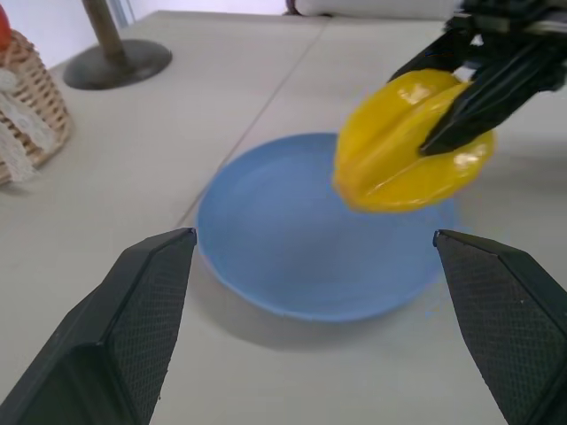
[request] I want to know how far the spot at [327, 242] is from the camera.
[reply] Approximately 26.8 centimeters
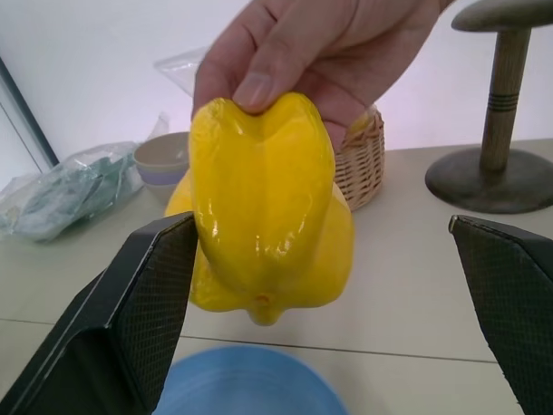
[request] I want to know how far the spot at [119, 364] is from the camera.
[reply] Approximately 6.1 centimeters
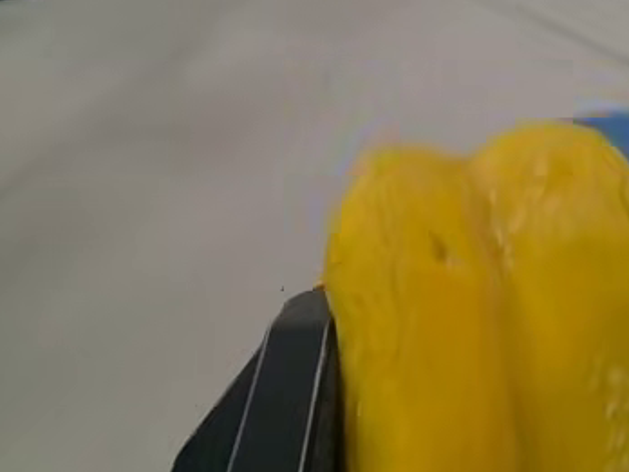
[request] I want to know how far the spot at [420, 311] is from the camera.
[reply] Approximately 6.7 centimeters
